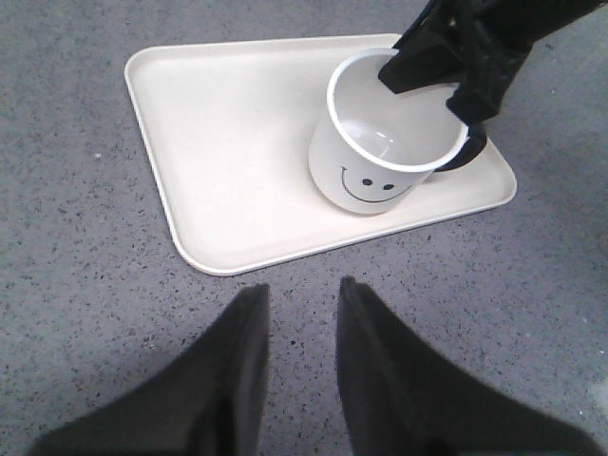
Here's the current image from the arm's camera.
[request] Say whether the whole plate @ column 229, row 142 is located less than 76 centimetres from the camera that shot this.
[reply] Yes.
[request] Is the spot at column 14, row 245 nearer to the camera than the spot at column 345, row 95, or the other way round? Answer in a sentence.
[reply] Pretty sure it's the spot at column 14, row 245.
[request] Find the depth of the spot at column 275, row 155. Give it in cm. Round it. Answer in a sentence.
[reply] Its depth is about 38 centimetres.
